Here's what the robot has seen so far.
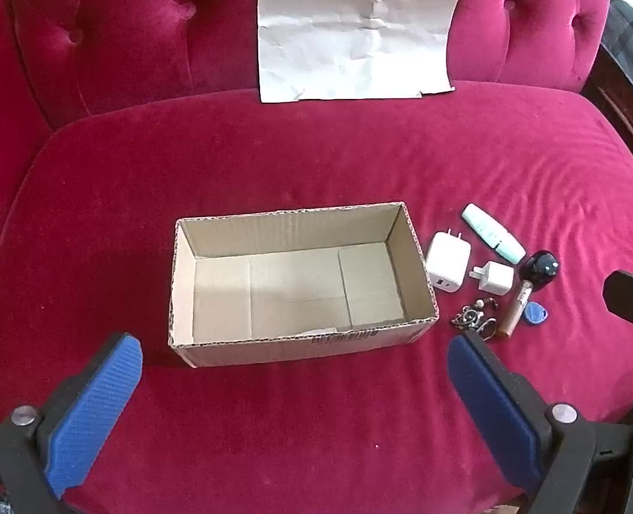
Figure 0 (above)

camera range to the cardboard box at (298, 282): 36.6 centimeters
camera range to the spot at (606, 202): 44.7 centimeters
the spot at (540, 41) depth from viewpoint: 51.1 centimeters
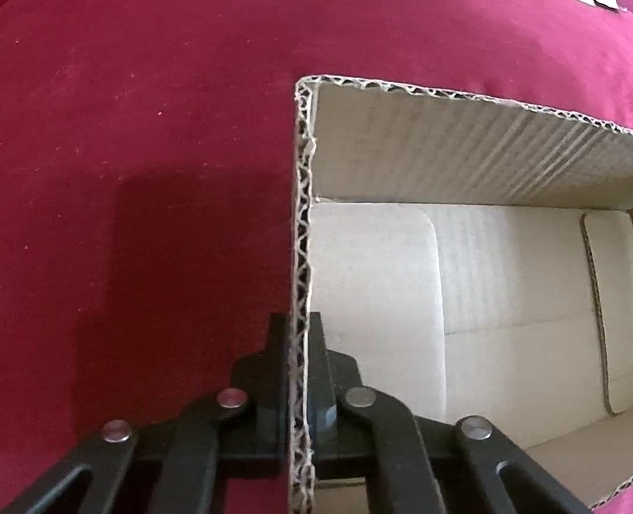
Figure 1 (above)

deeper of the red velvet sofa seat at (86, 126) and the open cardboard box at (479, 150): The red velvet sofa seat
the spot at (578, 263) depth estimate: 15.2 centimeters
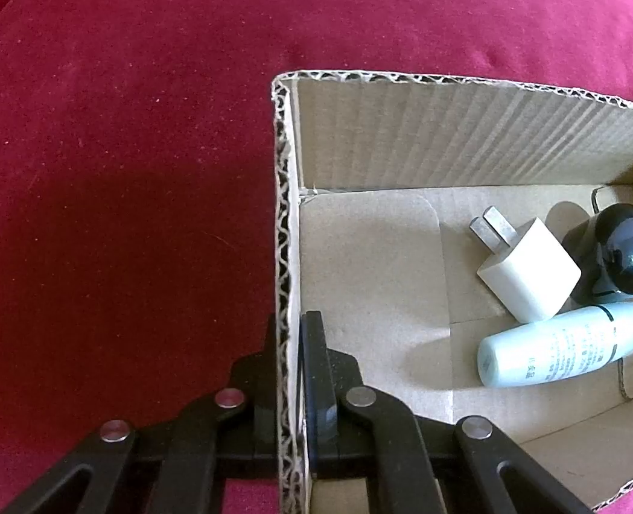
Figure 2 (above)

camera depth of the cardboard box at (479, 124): 9.9 centimeters
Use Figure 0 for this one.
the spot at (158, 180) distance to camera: 42.0 centimeters
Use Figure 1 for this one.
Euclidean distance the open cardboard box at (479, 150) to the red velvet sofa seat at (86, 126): 17.5 centimeters
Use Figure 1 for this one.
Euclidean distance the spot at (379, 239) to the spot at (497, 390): 7.9 centimeters
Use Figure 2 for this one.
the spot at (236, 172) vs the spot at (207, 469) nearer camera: The spot at (207, 469)
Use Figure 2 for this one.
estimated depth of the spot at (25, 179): 14.2 centimeters
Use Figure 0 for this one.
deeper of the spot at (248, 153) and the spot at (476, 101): The spot at (476, 101)
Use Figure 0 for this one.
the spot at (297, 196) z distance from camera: 41.8 centimeters
